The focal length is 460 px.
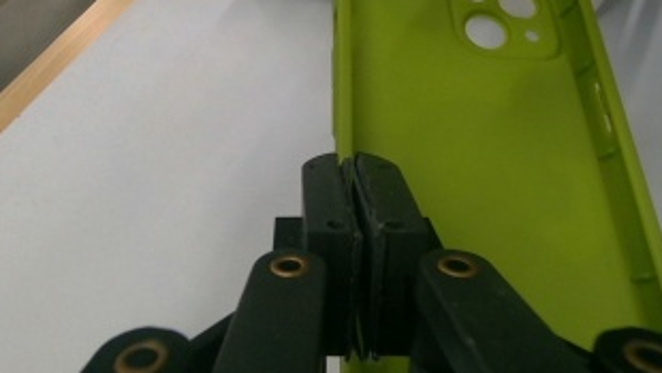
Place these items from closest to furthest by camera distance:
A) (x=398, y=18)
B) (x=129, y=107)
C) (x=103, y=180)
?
(x=398, y=18)
(x=103, y=180)
(x=129, y=107)

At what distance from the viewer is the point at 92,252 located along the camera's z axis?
0.271 m

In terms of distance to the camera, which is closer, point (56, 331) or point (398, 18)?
point (398, 18)

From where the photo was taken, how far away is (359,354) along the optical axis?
8.4 centimetres

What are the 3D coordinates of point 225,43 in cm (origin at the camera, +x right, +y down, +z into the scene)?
(-8.2, -11.0, 34.6)

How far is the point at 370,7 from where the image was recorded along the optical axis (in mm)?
129

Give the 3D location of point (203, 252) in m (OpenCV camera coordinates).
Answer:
(-0.070, 0.036, 0.252)

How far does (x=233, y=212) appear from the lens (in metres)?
0.261

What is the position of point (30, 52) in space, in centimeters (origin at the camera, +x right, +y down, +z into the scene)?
(-111.0, -49.7, 160.2)

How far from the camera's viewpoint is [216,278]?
0.242 metres

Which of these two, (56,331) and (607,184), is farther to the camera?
(56,331)

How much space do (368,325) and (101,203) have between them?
0.263 metres

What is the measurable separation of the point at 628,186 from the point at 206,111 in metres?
0.260

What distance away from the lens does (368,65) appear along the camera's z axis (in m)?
0.119

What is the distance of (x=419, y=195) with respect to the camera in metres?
0.103

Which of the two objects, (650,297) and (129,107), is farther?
(129,107)

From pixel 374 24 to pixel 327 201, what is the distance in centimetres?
6.4

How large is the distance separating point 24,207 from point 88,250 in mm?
78

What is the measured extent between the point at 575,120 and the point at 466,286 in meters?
0.077

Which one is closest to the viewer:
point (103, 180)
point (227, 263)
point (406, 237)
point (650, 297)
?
point (406, 237)

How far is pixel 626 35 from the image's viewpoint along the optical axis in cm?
25.7

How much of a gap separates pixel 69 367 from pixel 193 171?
12.6 centimetres

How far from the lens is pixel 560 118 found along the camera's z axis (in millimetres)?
121
